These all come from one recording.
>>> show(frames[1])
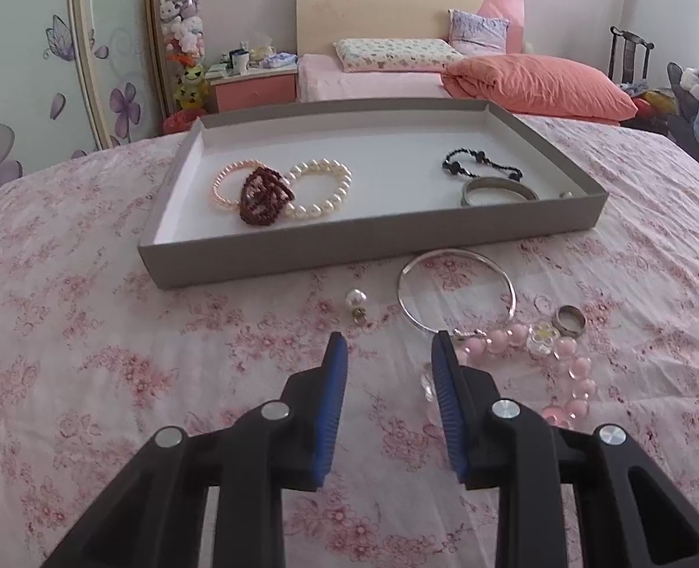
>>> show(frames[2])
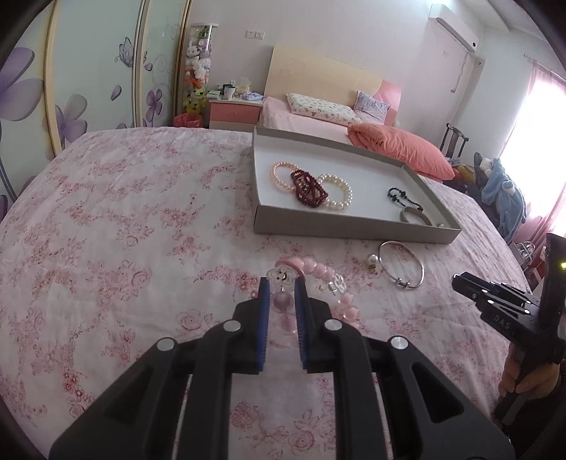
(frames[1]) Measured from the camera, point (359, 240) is 0.20 m away.
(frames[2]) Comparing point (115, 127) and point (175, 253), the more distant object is point (115, 127).
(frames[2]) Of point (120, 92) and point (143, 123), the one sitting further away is point (143, 123).
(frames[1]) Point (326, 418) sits 0.08 m from the camera.
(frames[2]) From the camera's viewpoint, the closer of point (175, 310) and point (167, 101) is point (175, 310).
